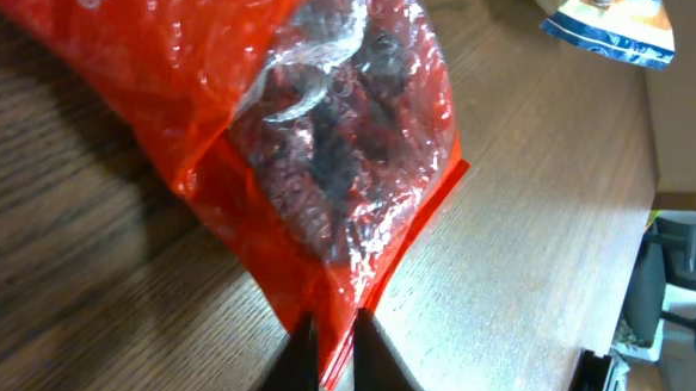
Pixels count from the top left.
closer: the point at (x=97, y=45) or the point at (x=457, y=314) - The point at (x=97, y=45)
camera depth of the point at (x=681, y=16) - 45.9 cm
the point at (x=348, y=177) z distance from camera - 10.6 cm
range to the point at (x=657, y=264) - 198.3 cm
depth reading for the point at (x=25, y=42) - 8.7 cm
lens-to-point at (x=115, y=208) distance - 10.0 cm
